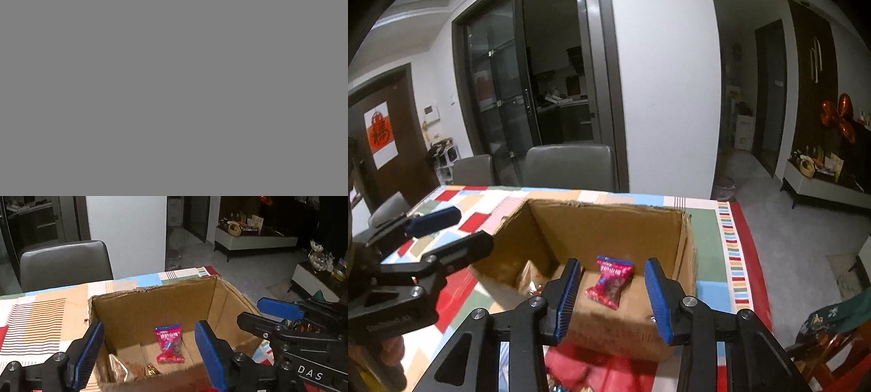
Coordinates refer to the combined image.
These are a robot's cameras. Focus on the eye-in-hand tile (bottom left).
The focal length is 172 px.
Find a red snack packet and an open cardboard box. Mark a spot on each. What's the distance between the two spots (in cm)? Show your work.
Red snack packet: at (170, 344), depth ~ 30.9 cm
Open cardboard box: at (124, 315), depth ~ 28.7 cm
Gap across the image ~ 10.3 cm
Depth gap = 30.9 - 28.7 = 2.2 cm
Distance = sqrt(gap across the image**2 + depth gap**2) = sqrt(10.3**2 + 2.2**2) = 10.5 cm
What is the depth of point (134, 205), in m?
1.185
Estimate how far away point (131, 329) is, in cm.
31.1
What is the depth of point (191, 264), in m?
2.140
